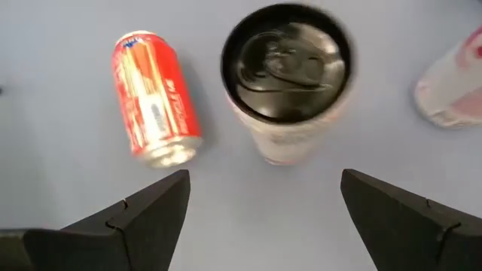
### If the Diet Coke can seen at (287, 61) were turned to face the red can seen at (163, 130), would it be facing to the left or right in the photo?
Left

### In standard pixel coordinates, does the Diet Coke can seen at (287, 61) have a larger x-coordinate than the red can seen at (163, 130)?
Yes

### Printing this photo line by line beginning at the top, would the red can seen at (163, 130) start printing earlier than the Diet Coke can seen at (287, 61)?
No

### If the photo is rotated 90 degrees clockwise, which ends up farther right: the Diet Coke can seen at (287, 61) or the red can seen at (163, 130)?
The Diet Coke can

